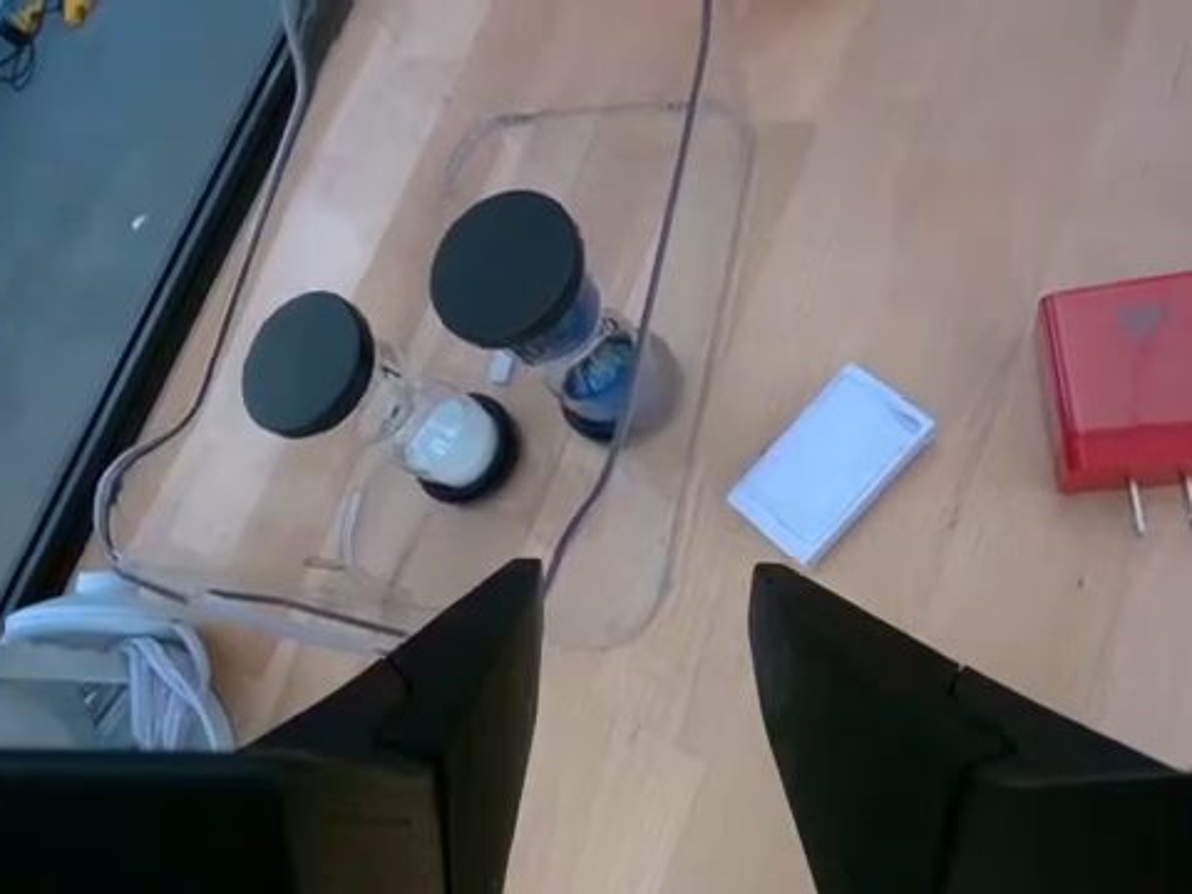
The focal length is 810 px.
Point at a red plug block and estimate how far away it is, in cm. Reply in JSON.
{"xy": [1151, 381], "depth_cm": 21.8}
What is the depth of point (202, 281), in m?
0.43
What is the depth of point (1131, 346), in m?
0.22
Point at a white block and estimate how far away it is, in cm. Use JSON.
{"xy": [833, 465], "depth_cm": 25.8}
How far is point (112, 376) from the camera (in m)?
0.42
